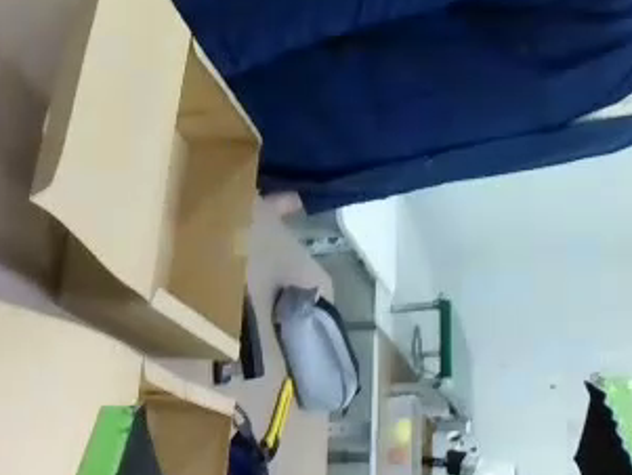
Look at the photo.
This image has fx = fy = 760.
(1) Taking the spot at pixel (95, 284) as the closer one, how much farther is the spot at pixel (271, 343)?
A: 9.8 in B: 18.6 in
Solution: B
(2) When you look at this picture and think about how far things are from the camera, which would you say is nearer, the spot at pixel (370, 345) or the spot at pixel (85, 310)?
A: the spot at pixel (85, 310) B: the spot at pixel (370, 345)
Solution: A
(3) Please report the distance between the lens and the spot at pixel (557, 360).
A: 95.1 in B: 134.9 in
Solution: B
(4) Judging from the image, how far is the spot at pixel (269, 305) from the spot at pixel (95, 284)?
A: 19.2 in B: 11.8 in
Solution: A
